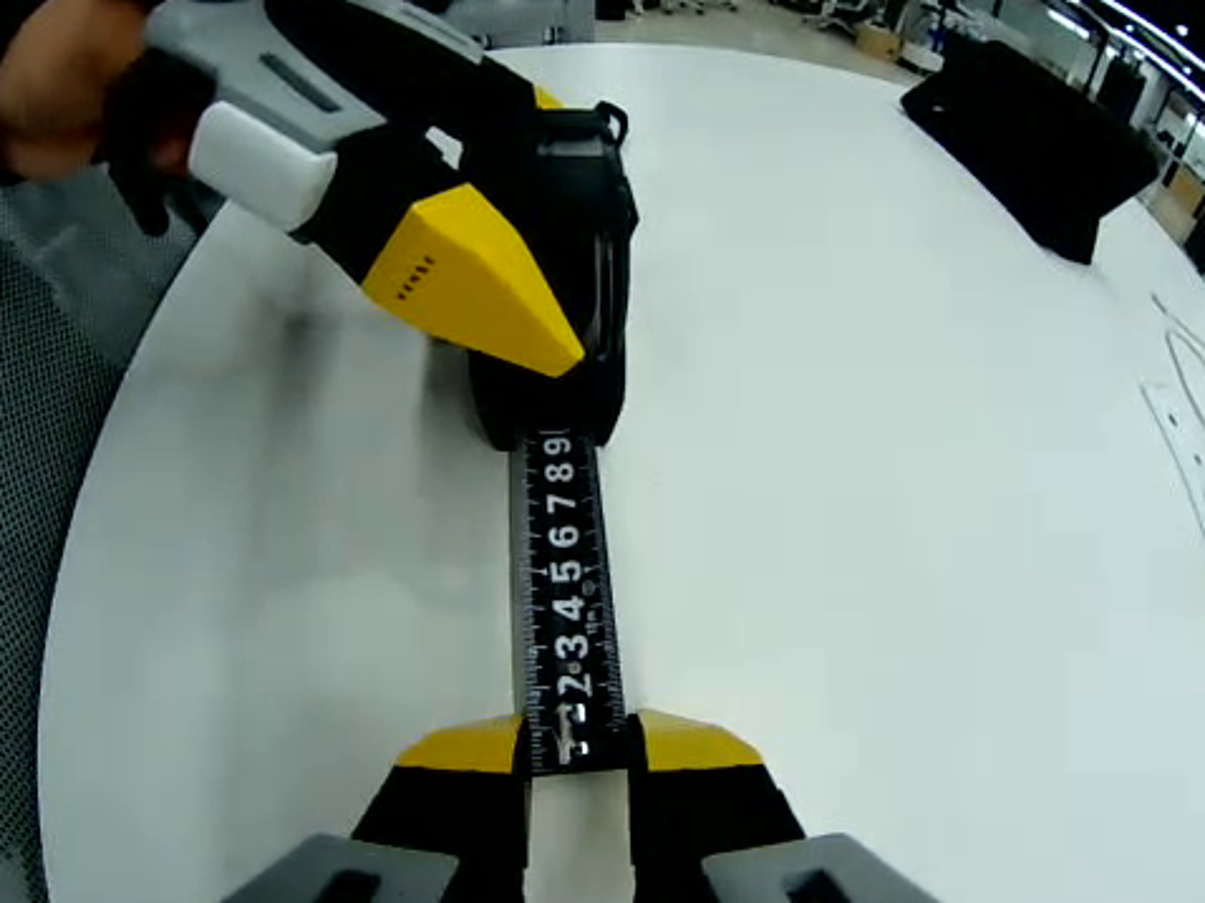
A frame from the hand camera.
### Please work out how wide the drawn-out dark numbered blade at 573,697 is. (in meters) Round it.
0.02m

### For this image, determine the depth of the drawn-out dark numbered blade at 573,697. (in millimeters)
112mm

